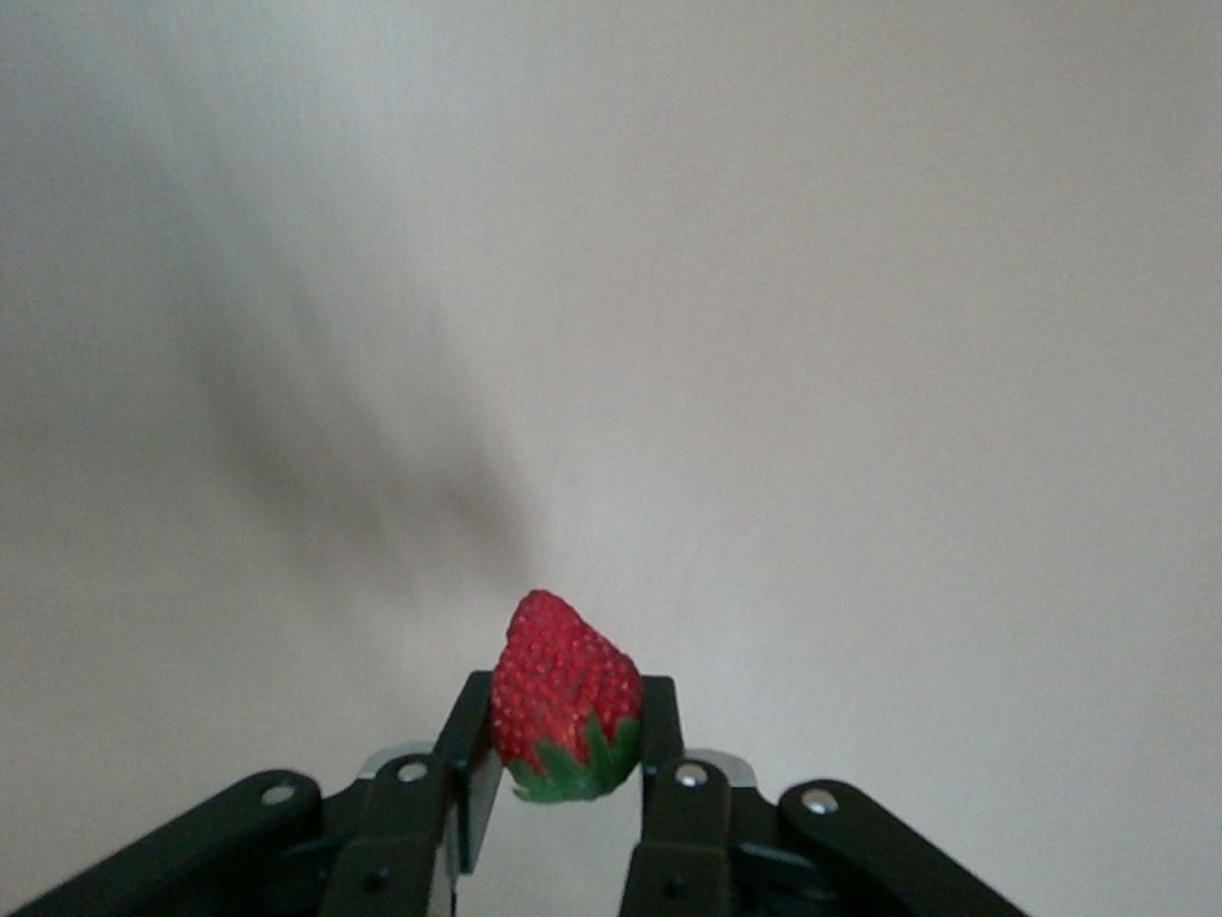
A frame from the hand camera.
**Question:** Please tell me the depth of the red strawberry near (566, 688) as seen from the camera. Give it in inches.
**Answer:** About 5.3 in.

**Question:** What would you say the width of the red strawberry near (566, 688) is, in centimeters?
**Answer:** About 2.9 cm.

